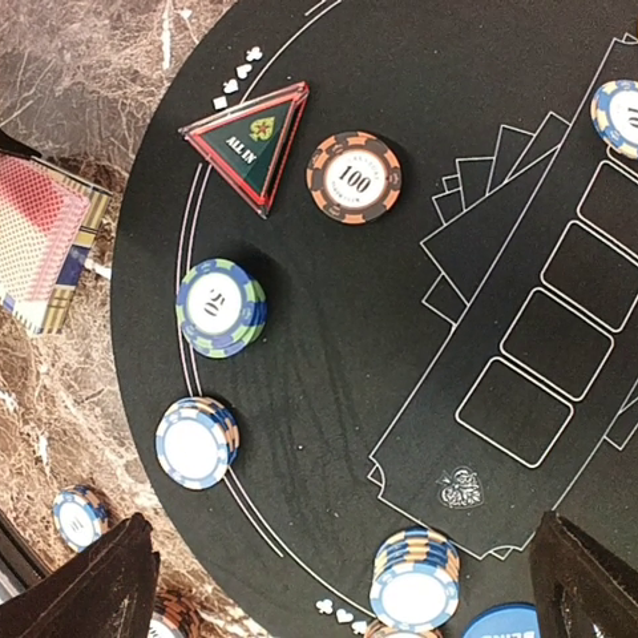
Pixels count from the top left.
**Question:** If the picture were rotated 90 degrees to the right, would the blue button at (x=507, y=621) sit above or below the chip at (x=352, y=169)?
**Answer:** Below.

**Question:** Along the camera's left-right direction, which way would the blue button at (x=507, y=621) have to move to get closer to the chip at (x=352, y=169): left or right?
**Answer:** Left.

